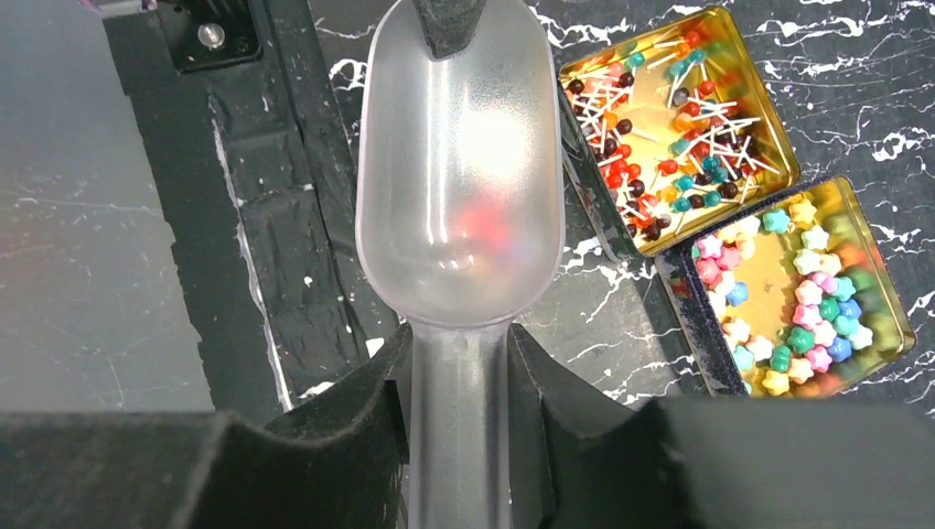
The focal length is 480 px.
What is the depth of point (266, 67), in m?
0.398
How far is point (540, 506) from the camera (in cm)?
6.5
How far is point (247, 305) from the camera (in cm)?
38.0
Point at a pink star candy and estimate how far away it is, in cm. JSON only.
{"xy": [806, 316], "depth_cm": 43.5}
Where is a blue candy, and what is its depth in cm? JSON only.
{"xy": [839, 352], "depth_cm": 43.9}
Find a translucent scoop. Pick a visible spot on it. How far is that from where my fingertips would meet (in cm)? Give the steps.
Where the fingertips would meet: at (462, 330), depth ≈ 14.9 cm
Translucent scoop: at (459, 179), depth ≈ 12.7 cm
Forward = object depth - fingertip depth = 12.7 - 14.9 = -2.2 cm
Right of the fingertips ≈ -0.1 cm
Down from the fingertips ≈ -4.3 cm
Distance = √(forward² + right² + down²) = √((-2.2)² + (-0.1)² + (-4.3)²) = 4.8 cm
